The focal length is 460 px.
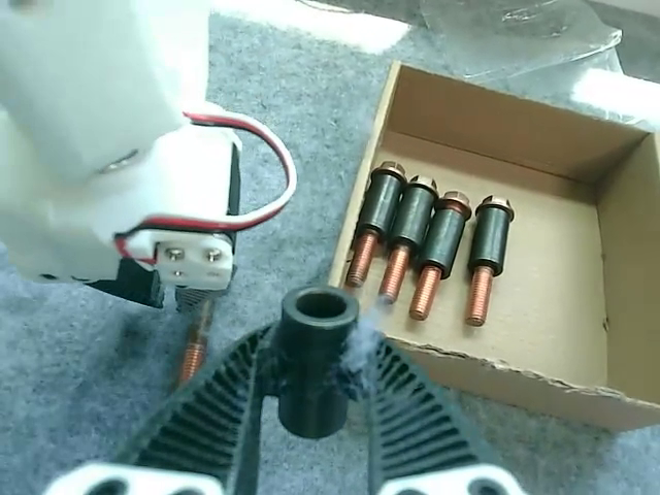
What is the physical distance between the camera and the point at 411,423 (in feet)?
0.285

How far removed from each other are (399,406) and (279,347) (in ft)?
0.099

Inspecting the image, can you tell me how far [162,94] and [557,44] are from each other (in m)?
0.341

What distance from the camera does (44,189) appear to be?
103 mm

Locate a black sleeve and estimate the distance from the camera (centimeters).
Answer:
[316, 362], 10.1 centimeters

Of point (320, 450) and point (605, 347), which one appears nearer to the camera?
point (320, 450)

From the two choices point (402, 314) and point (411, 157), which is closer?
point (402, 314)

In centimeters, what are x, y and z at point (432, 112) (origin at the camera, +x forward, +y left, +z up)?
(27.4, -5.3, 8.0)

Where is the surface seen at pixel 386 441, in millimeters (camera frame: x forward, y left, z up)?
(84, -8, -35)

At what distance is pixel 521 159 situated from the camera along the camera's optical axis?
290 millimetres

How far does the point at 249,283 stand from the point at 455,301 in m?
0.106

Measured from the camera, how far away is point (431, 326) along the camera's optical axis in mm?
232

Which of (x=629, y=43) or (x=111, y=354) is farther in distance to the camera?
(x=629, y=43)

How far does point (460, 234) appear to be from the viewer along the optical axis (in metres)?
0.245

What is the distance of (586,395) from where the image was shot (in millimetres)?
179

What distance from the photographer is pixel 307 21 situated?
340mm

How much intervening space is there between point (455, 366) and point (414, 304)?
1.78 inches

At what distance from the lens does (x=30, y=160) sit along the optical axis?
0.329 feet
